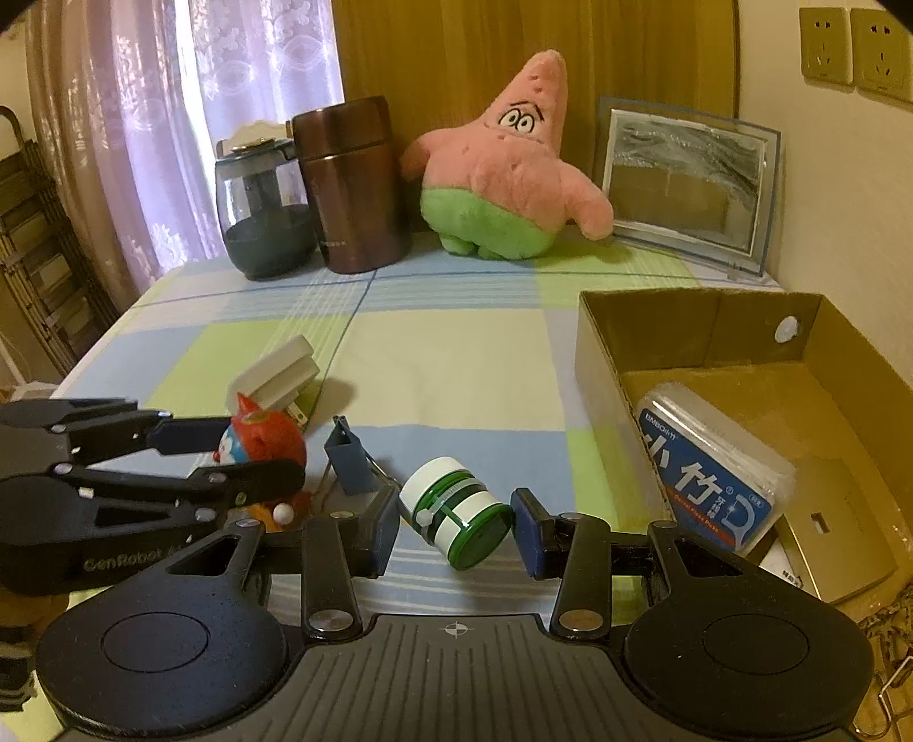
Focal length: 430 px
(1) Tell me the distance from the viewpoint to the green-and-white bottle at <457, 514>.
1: 7 inches
2: 5 inches
Solution: 2
(2) Tell me: the box at <600, 366> or the floss case at <714, 474>, which is nearer the camera?
1: the box
2: the floss case
Solution: 2
(3) How wide is the green-and-white bottle at <457, 514>, so I know how far to open the claw? A rough figure will do.
Solution: 1 inch
(4) How far would I have to move to get from the flask at <354, 183> to the box at <600, 366> in a straight line?
1: 7 inches
2: 13 inches
Solution: 2
(5) What distance separates the plush star at <503, 172> from the camera?
1: 5 inches
2: 9 inches
3: 23 inches
4: 14 inches
Solution: 4
